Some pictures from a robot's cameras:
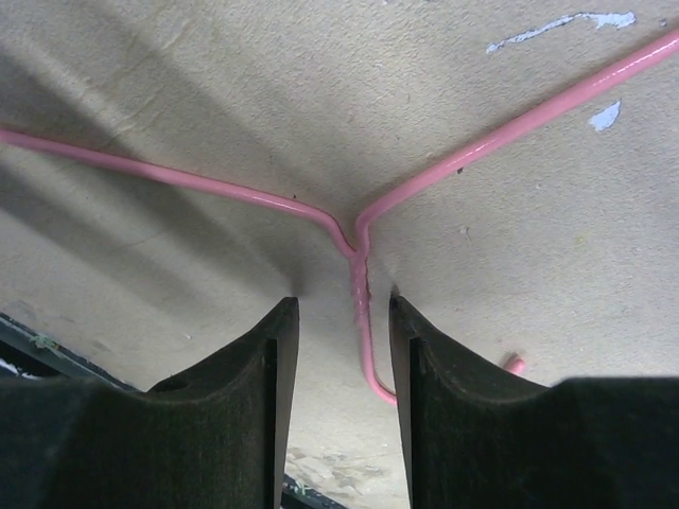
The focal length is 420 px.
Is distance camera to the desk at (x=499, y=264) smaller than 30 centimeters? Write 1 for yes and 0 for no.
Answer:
1
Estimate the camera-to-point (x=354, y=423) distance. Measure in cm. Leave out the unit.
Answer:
20.6
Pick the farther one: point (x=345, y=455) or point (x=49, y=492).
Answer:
point (x=345, y=455)
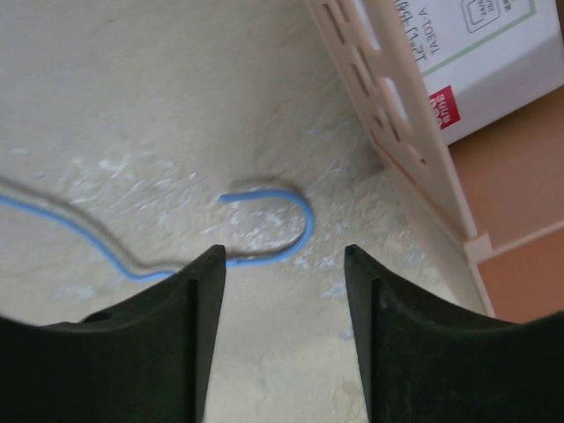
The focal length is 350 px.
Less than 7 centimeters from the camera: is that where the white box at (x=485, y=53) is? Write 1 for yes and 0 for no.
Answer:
0
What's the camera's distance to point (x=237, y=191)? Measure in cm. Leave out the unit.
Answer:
17.1
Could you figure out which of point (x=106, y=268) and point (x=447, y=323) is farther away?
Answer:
point (x=106, y=268)
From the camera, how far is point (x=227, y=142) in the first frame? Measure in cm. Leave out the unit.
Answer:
12.1
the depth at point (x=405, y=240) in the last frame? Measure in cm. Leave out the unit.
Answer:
18.9
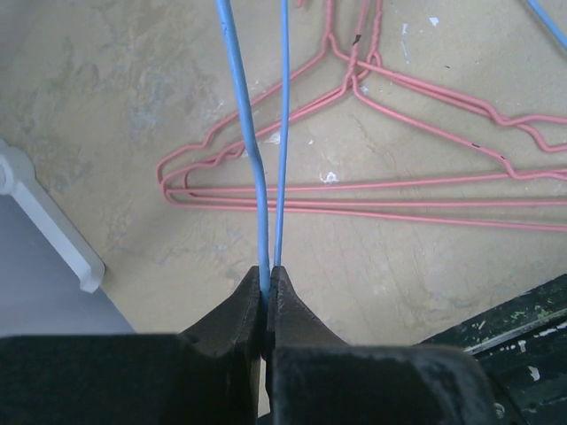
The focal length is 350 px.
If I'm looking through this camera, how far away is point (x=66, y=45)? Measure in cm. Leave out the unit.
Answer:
37.3
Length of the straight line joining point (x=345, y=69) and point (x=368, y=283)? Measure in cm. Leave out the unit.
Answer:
20.1
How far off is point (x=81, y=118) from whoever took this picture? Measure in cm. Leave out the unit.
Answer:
39.3
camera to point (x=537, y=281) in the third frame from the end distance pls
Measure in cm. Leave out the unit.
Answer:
13.7
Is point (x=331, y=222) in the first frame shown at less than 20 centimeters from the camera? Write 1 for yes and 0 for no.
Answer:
1
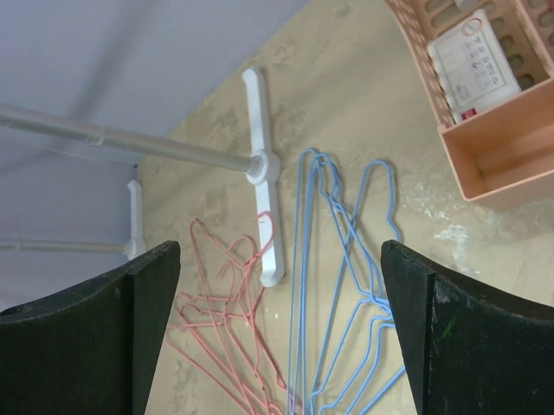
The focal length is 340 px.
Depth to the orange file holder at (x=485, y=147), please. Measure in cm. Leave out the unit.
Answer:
31.9
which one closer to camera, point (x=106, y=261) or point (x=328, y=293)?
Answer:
point (x=328, y=293)
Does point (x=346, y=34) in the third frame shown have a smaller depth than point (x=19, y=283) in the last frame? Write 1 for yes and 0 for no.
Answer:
1
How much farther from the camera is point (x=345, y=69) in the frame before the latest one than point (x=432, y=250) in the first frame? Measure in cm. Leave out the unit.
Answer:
16.0
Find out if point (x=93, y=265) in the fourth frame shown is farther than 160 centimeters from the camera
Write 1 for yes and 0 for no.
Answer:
0
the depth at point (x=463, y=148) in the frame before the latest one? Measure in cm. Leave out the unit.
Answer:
28.4
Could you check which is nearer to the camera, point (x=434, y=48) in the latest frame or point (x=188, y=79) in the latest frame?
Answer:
point (x=434, y=48) in the latest frame
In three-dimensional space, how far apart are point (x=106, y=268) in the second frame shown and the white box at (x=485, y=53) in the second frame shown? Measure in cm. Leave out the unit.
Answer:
19.8
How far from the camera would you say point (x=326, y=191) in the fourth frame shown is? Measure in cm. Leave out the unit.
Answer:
47.2
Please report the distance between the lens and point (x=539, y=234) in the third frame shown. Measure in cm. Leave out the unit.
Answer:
28.4
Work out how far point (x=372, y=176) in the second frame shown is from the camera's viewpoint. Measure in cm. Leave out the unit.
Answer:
17.0
